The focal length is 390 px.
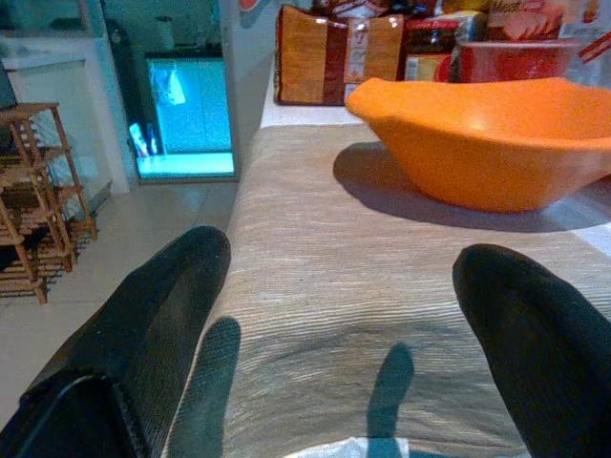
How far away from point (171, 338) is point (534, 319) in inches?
2.66

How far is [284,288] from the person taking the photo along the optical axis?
0.149m

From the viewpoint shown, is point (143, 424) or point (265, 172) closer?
point (143, 424)

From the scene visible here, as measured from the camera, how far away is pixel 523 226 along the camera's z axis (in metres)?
0.199

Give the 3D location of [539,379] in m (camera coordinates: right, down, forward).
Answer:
(0.042, 0.028, 0.070)

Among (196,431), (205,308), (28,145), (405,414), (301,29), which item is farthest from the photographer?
(28,145)

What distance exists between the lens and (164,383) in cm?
6.8

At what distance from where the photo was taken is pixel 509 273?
0.082m

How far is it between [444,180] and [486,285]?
0.434 feet

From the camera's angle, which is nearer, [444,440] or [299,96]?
[444,440]

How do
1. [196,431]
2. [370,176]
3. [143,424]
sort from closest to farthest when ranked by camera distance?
[143,424]
[196,431]
[370,176]

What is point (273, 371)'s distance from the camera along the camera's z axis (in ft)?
0.453

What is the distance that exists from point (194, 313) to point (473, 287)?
66 millimetres

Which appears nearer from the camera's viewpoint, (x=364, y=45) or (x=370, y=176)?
(x=370, y=176)

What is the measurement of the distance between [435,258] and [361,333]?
0.174 feet

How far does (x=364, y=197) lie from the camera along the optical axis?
0.233m

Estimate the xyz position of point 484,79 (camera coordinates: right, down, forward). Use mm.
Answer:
(199, -168, 432)

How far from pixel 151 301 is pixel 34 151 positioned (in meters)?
1.502

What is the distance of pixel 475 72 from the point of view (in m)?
0.437

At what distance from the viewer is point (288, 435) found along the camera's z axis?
0.158 meters

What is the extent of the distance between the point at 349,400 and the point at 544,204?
15.2 centimetres

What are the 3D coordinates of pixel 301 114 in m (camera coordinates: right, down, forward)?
(-0.009, -0.138, 0.469)

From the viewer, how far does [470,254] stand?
0.097 metres
